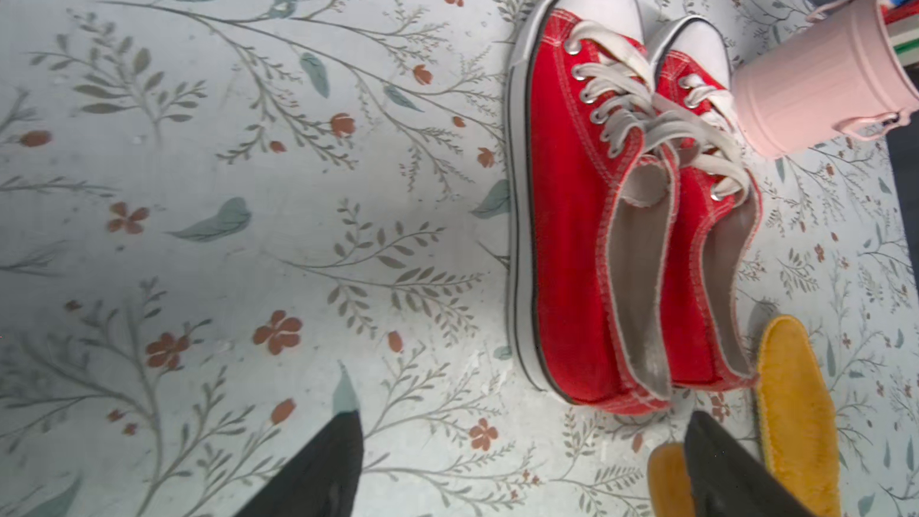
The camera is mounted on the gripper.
| the shoe at (718,208) depth (from camera) | 226 mm. |
| end effector tip to the fuzzy yellow insole at (797,407) distance | 303 mm. |
| the shoe at (718,208) left-right offset | 114 mm right. |
